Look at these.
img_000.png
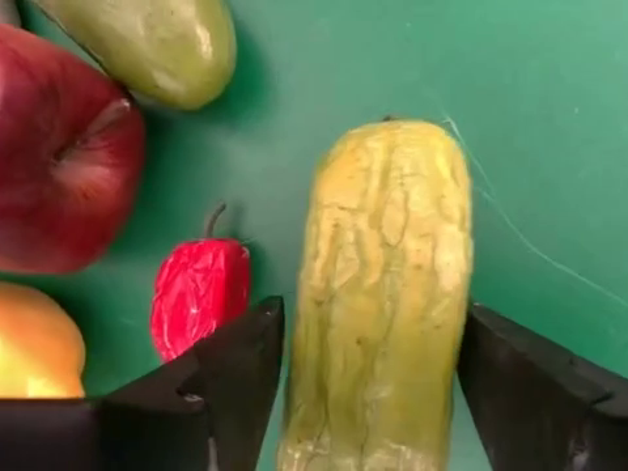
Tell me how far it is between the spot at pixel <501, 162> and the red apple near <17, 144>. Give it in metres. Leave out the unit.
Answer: 0.119
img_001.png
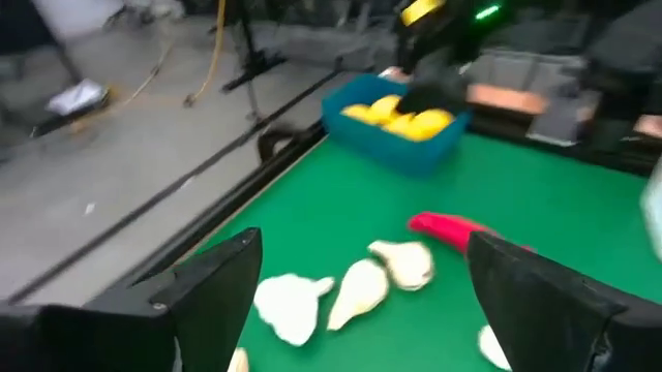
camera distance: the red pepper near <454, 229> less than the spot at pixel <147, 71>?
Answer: Yep.
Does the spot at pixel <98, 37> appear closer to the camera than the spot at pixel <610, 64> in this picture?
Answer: Nope.
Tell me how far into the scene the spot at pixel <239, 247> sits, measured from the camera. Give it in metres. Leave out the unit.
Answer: 0.090
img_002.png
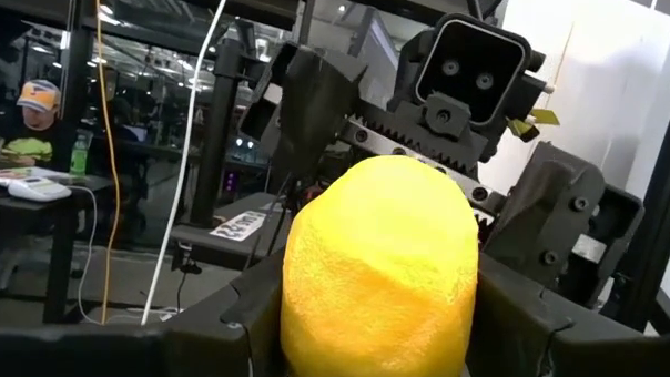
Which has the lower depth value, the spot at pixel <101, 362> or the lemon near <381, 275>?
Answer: spot at pixel <101, 362>
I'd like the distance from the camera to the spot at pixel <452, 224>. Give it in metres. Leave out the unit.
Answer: 0.077
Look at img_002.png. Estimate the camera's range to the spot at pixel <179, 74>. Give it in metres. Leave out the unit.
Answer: 2.634
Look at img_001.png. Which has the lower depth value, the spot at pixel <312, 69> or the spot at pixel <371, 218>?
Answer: spot at pixel <371, 218>
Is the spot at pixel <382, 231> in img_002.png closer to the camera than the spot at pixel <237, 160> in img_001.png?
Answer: Yep.
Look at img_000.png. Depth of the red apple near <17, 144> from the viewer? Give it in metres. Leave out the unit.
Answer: 0.093
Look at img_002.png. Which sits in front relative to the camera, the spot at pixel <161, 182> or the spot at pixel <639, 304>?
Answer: spot at pixel <639, 304>
